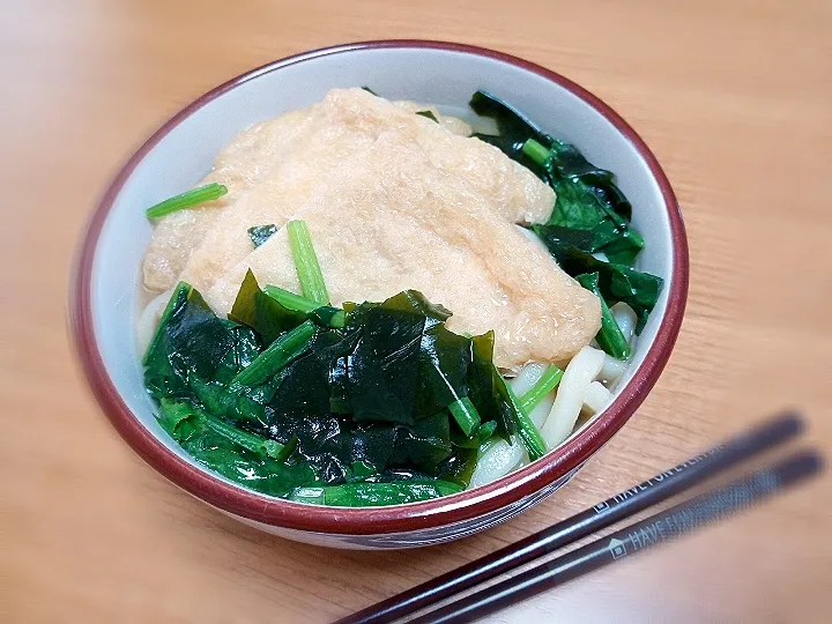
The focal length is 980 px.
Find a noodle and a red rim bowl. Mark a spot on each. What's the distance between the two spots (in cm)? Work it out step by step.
Noodle: pixel (571, 395), depth ≈ 27.9 cm
Red rim bowl: pixel (398, 512), depth ≈ 23.8 cm
Difference across the image ≈ 5.5 cm
Depth difference = 27.9 - 23.8 = 4.1 cm
Total distance = √(difference across the image² + depth difference²) = √(5.5² + 4.1²) = 6.9 cm
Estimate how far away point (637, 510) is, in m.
0.29
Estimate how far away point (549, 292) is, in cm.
28.5
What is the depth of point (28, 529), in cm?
30.9
